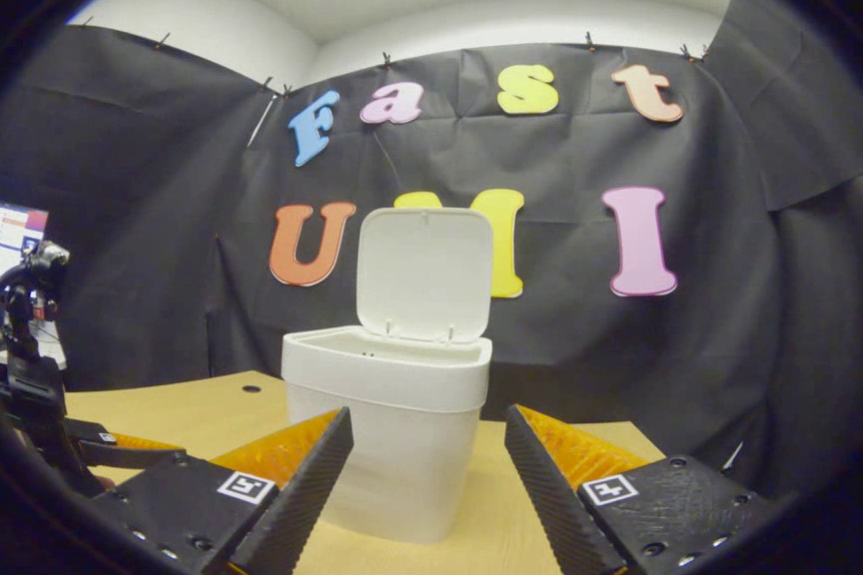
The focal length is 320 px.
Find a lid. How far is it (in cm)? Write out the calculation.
Pixel: (424, 286)
Edges: (357, 270), (491, 276)
Apparent size = √((491 − 357)² + (276 − 270)²) = 134 px
True size ≈ 19.1 cm
Distance from the camera = focal length × true size / apparent size = 320 × 19.1 / 134 = 45.6 cm
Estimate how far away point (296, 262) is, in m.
0.936
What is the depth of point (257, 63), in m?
1.245
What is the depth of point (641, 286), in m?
0.600
